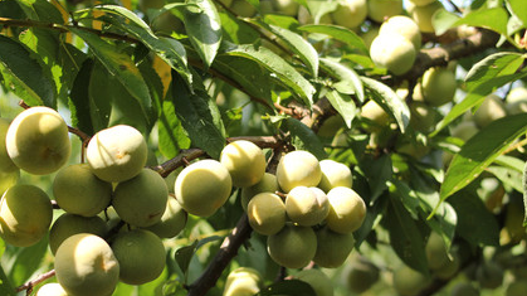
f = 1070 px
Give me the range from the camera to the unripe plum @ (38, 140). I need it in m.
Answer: 0.585 meters
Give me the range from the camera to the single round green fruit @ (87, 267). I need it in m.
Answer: 0.583 meters
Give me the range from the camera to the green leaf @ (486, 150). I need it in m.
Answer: 0.694 meters
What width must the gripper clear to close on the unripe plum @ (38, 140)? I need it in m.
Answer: 0.037 meters
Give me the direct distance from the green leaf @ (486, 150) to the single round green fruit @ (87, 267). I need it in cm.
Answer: 27.5 centimeters
